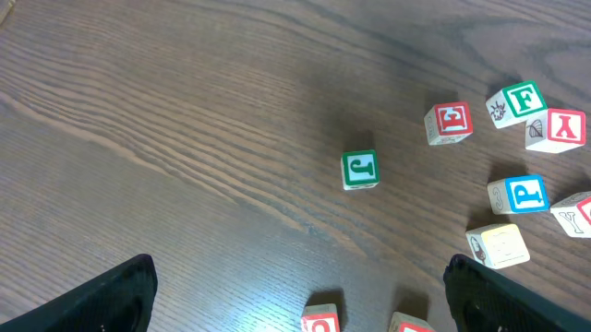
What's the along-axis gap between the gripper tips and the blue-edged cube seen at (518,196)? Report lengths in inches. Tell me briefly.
About 5.5 inches.
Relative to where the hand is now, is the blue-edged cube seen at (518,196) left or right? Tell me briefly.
For the blue-edged cube seen at (518,196), it's right.
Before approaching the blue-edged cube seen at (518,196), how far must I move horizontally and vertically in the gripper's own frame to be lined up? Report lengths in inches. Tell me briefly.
Shift 7.3 inches to the right and 2.3 inches down.
